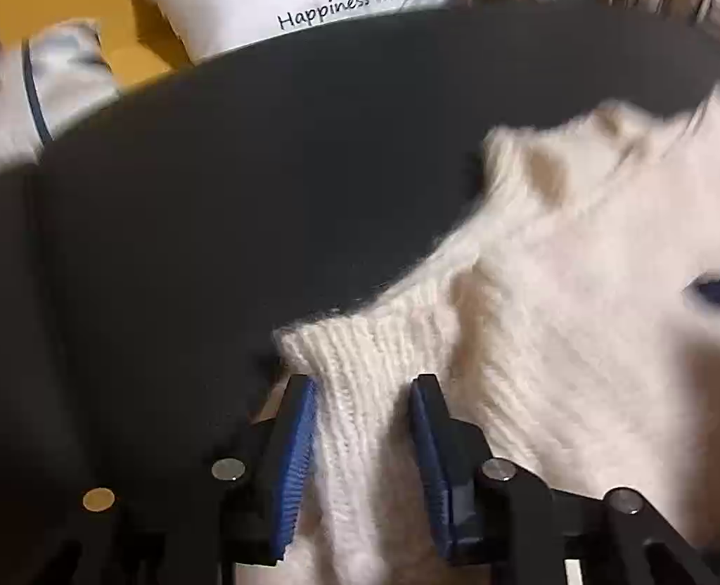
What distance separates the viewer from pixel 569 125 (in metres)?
0.22

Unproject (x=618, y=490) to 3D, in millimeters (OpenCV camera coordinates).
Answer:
(50, 40, 68)

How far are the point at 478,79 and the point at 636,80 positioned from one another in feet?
0.56

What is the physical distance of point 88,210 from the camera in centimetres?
18.3

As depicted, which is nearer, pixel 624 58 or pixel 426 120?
pixel 426 120

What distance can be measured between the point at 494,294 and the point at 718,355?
0.10 m

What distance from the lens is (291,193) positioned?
19.0cm

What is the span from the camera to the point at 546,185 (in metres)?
0.17

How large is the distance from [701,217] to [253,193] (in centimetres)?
22.1

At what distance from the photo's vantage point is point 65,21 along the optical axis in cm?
50.7

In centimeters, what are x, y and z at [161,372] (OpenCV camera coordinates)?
(-7.3, 3.0, 14.5)

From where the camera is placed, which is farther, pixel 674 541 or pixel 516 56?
pixel 516 56

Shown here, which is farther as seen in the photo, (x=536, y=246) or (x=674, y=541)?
(x=536, y=246)

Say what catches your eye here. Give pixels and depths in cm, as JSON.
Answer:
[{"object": "dark round table", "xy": [229, 167], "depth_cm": 19.8}, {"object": "cream knitted sweater", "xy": [580, 309], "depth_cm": 13.3}]

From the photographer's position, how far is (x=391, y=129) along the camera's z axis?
217 mm

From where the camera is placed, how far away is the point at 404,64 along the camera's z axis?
25.4cm

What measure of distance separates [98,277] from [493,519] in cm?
17.4

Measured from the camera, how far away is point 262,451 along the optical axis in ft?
0.28
